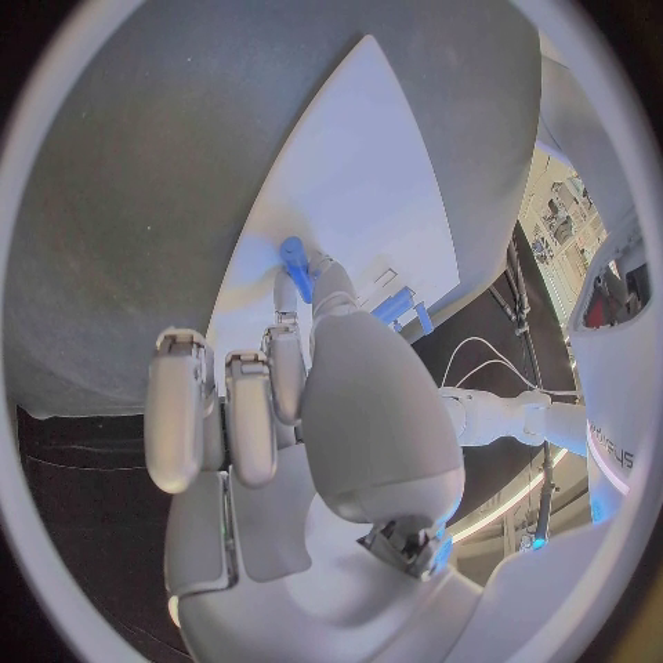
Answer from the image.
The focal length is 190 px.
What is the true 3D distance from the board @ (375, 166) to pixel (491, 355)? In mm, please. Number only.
795
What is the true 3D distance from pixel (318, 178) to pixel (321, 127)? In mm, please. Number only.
22
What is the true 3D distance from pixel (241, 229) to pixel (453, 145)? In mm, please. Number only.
141
